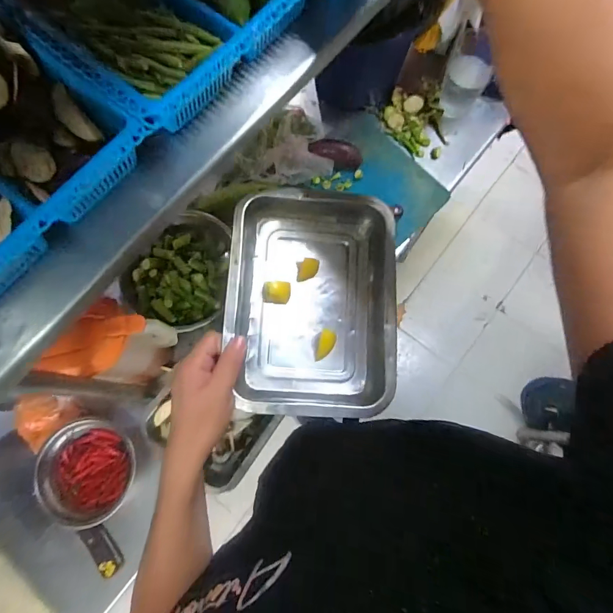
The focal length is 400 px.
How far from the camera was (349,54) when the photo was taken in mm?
755

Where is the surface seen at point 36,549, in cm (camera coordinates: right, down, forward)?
(-42.2, 38.1, 62.8)

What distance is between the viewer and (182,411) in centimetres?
38.7

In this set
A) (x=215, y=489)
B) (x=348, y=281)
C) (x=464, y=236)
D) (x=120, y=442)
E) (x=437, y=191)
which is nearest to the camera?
(x=348, y=281)

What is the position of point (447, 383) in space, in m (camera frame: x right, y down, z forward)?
(0.517, 0.284, 1.474)

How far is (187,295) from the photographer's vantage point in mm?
685

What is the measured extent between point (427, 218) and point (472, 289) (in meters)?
0.757

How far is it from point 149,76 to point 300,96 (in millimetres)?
579

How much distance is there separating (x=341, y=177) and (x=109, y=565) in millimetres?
754

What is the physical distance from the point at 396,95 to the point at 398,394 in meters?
1.080

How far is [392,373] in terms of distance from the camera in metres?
0.431

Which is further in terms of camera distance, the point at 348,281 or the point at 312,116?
the point at 312,116

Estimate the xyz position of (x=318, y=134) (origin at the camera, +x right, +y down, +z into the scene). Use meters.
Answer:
(0.023, -0.339, 0.791)

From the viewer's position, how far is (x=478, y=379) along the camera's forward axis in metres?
1.397

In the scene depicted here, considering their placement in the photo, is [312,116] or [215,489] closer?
[215,489]

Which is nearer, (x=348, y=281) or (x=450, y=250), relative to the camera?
(x=348, y=281)

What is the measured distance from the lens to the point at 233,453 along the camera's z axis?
0.631 metres

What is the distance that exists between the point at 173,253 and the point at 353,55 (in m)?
0.498

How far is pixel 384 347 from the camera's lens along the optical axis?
437 millimetres

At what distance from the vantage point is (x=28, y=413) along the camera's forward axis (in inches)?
25.61

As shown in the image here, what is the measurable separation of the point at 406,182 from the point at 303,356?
0.459 meters

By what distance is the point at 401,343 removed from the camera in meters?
1.570

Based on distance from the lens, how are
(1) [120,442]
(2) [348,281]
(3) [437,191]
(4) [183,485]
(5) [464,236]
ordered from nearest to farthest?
(4) [183,485], (2) [348,281], (1) [120,442], (3) [437,191], (5) [464,236]
